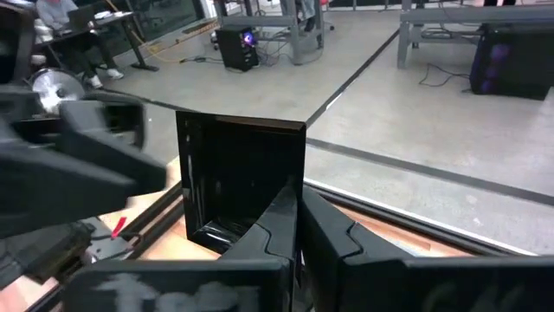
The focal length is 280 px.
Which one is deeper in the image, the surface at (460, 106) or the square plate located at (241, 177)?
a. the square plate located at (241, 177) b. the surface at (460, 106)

b.

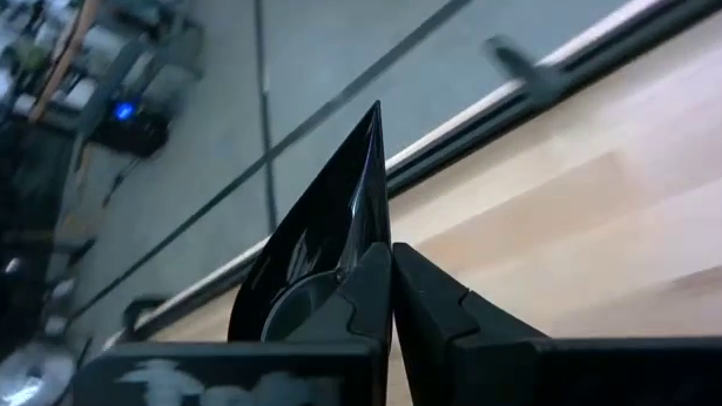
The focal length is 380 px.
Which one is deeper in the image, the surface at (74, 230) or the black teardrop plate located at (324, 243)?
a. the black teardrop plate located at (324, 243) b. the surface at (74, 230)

b.

